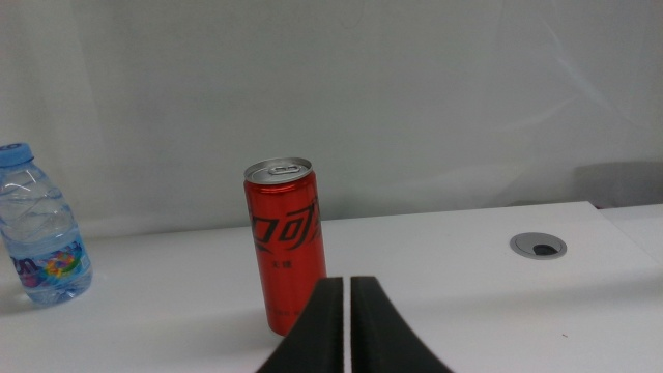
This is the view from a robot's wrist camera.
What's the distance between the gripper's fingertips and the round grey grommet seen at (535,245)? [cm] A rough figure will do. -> I'd put it at 44 cm.
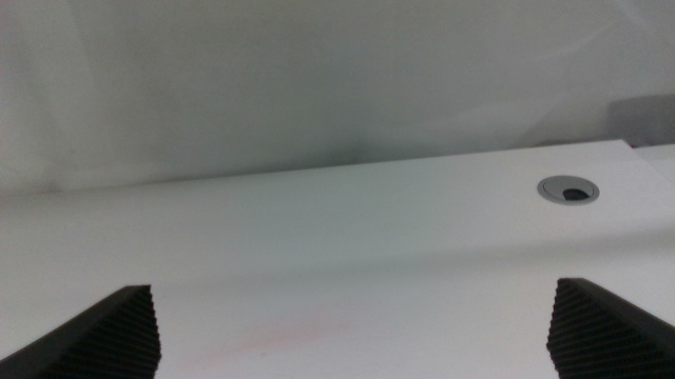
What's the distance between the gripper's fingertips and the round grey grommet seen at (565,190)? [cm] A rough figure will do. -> I'd put it at 42 cm.
